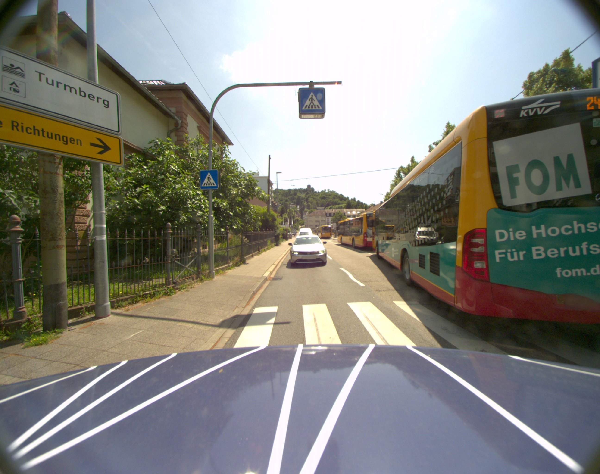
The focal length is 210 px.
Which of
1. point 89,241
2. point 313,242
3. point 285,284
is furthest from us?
point 313,242

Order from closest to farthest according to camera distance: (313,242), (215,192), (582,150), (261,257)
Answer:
(582,150), (215,192), (313,242), (261,257)

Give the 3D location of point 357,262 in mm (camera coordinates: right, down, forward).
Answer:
(2945, 1212, 10955)

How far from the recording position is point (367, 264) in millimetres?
10148

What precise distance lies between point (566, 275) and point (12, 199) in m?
8.50

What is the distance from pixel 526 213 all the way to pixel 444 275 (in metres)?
1.30

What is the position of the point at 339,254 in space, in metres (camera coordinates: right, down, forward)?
(2.76, 1.07, 15.07)

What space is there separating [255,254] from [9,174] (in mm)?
9993

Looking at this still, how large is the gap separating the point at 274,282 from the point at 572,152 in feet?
24.0

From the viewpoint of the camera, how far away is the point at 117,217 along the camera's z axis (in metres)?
7.95

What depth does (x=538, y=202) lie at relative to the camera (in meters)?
2.42

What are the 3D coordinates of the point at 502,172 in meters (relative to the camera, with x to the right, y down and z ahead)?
(2.36, -0.79, 2.47)

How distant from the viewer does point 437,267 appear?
3.65m

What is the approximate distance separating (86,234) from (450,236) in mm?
5774

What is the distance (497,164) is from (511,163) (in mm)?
144

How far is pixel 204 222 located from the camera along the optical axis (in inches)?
302

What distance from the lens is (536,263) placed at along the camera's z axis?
7.90 feet

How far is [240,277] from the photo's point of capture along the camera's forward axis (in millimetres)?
7714

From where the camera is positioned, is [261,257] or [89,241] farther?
[261,257]

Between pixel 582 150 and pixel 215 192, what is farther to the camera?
pixel 215 192

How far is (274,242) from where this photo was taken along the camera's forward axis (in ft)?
74.4

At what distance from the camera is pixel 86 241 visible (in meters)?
3.48

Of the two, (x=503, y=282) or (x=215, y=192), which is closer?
(x=503, y=282)
